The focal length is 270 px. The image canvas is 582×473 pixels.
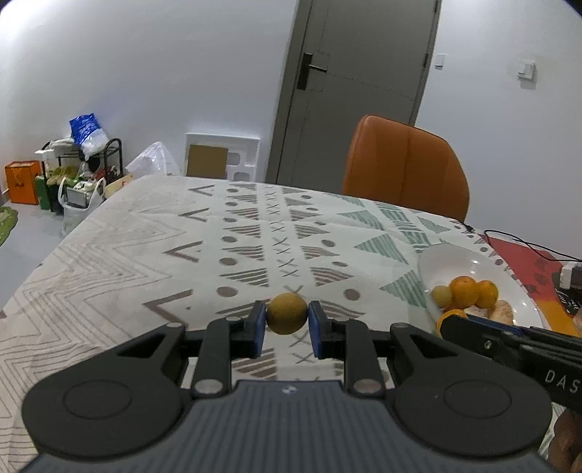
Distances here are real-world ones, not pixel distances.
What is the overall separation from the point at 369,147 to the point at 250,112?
3.438ft

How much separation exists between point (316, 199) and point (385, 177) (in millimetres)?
366

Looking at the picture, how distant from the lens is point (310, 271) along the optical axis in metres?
0.281

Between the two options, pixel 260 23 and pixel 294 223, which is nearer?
pixel 294 223

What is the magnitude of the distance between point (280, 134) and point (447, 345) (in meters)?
1.629

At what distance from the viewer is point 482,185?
3.241ft

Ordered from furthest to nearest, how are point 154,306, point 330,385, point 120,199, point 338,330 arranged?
point 120,199, point 154,306, point 338,330, point 330,385

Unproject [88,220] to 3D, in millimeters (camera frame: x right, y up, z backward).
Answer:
(-274, 31, -294)

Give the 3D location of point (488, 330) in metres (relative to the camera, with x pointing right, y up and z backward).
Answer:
(0.111, -0.049, -0.114)

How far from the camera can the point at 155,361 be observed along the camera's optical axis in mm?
66

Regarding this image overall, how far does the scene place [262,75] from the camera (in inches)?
52.77

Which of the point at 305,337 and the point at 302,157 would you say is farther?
the point at 302,157

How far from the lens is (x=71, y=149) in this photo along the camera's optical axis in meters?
1.264

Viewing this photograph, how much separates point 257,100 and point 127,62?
891mm

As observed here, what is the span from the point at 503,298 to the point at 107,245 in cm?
51.8

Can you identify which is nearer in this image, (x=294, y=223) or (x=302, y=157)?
(x=294, y=223)

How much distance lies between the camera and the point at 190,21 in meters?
1.086

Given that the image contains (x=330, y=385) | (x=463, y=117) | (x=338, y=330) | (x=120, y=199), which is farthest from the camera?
(x=463, y=117)

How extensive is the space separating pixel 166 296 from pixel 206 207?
0.183 meters

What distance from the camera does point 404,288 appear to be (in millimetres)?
294

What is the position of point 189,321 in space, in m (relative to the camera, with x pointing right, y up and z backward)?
(-0.082, -0.065, -0.206)

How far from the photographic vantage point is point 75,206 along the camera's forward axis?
1.212m

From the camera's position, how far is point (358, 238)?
1.215 feet
